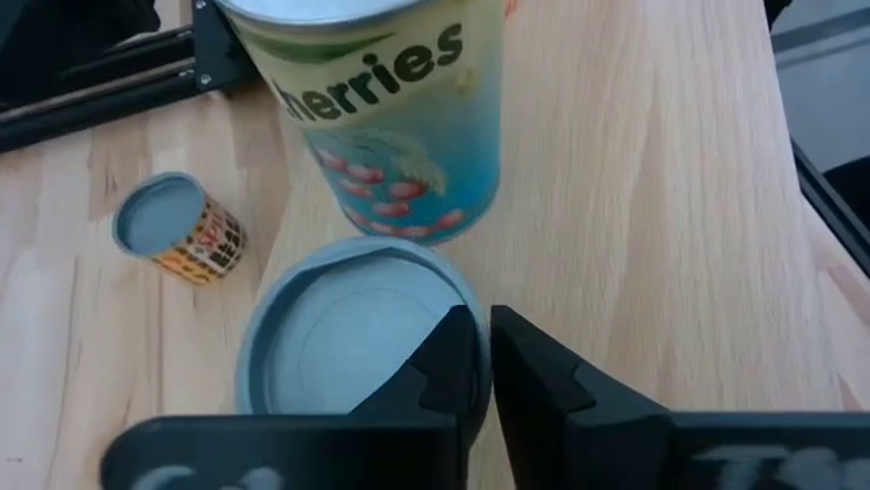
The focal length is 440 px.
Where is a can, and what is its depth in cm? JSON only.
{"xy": [177, 230], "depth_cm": 28.2}
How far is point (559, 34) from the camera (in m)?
0.196
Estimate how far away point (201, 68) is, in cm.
38.5
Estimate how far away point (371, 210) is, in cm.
13.6
